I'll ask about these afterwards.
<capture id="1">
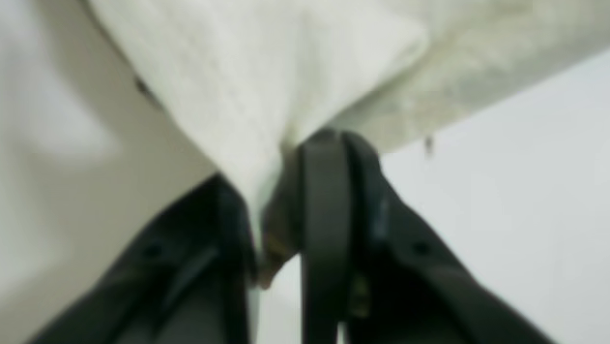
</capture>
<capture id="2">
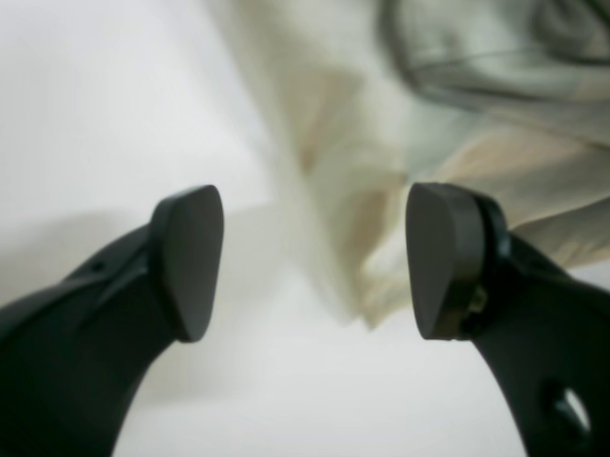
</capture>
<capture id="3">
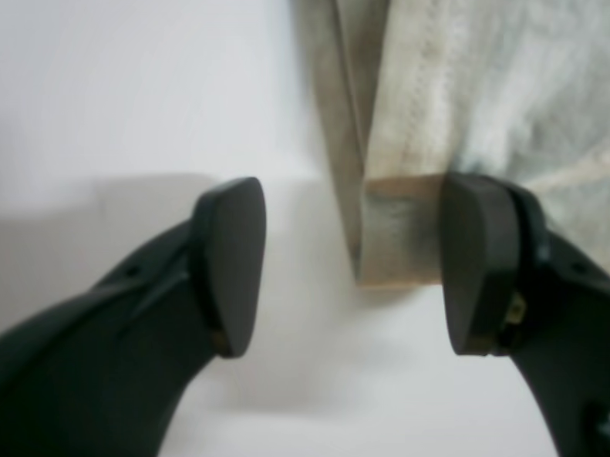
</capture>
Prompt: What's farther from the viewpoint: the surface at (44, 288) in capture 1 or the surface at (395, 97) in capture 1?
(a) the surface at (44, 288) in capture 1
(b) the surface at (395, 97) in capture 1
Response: (a)

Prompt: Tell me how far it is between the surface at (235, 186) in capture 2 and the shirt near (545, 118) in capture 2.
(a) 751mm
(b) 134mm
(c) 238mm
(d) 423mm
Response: (b)

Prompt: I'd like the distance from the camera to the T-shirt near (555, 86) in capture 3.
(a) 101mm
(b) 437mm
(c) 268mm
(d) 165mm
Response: (a)

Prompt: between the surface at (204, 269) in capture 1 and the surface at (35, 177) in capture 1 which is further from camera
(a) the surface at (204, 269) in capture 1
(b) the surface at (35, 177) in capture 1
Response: (b)

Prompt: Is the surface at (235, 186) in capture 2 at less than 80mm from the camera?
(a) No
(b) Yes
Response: (a)

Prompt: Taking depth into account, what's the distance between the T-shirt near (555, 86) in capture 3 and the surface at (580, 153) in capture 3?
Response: 19mm

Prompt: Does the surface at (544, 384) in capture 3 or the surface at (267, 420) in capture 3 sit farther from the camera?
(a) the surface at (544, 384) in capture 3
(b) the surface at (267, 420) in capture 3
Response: (b)

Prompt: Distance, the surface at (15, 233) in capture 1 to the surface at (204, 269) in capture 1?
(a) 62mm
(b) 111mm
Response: (b)

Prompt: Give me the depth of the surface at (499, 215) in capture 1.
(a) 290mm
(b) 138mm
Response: (b)

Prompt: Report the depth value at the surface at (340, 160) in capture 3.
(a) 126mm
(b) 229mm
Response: (a)

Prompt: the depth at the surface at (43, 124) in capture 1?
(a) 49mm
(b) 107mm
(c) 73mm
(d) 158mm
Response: (d)

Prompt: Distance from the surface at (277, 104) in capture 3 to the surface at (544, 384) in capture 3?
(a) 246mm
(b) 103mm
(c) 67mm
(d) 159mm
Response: (b)

